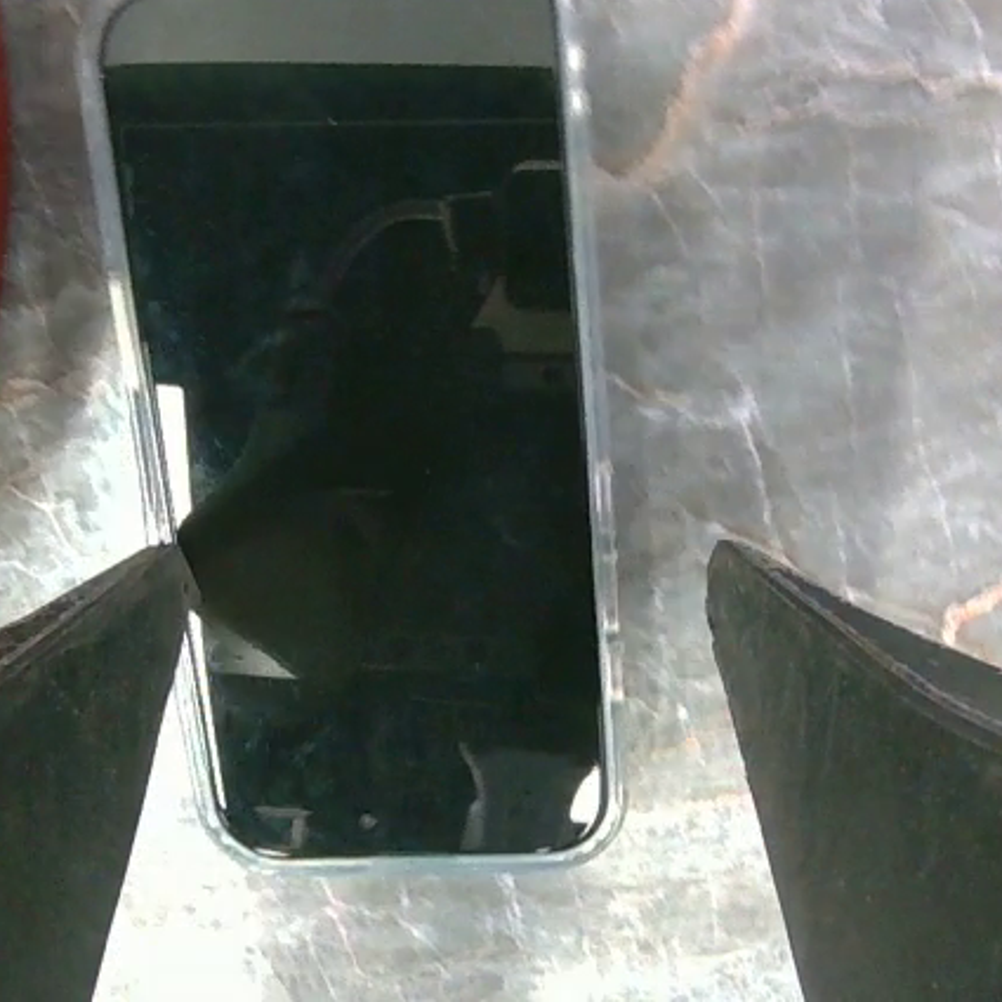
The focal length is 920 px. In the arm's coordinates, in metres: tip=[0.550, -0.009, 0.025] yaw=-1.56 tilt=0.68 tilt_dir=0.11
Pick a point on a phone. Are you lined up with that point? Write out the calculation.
Phone: at (335, 140)
Going straight down, the gripper lands at: (448, 550)
Offset right in the image ≈ -0.017 m
Offset up in the image ≈ 0.067 m
Image right, in the arm's axes = (cos(yaw), sin(yaw)) = (cos(-1.56), sin(-1.56)) = (0.011, -1.000)
Image up, in the arm's axes = (-sin(yaw), cos(yaw)) = (1.000, 0.011)
Move = offset right · image right + offset up · image up = -0.017 · (0.011, -1.000) + 0.067 · (1.000, 0.011) = (0.067, 0.018) m
New position = tip + move = (0.550, -0.009) + (0.067, 0.018) = (0.617, 0.009) m
Distance to move = √(0.067² + 0.018²) = 0.069 m
Lined up (within 0.02 m)? 0.069 ≥ 0.02, so no
